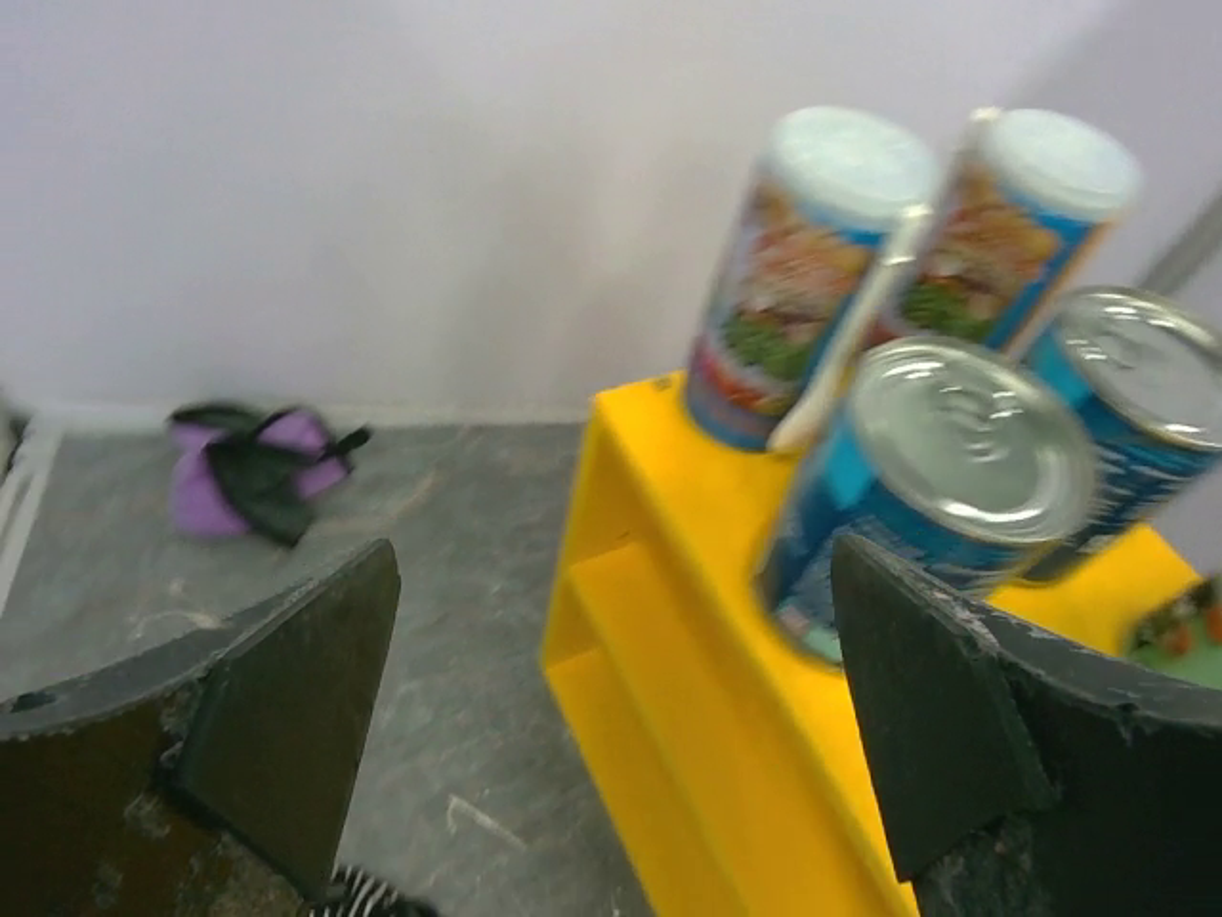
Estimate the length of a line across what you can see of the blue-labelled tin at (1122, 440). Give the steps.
True size ≈ 10.2 cm
Edge pixels: (1122, 534), (1124, 290)
Size in the image = √((1124 - 1122)² + (534 - 290)²) = 244 px
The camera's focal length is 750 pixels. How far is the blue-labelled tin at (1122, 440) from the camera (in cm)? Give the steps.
Distance from the camera = focal length × true size / size in the image = 750 × 10.2 / 244 = 31.4 cm
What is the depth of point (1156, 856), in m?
0.062
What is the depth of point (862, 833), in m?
0.270
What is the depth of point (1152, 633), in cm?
31.3
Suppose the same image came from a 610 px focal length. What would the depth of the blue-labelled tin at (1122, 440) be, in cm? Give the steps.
Distance from the camera = focal length × true size / size in the image = 610 × 10.2 / 244 = 25.5 cm
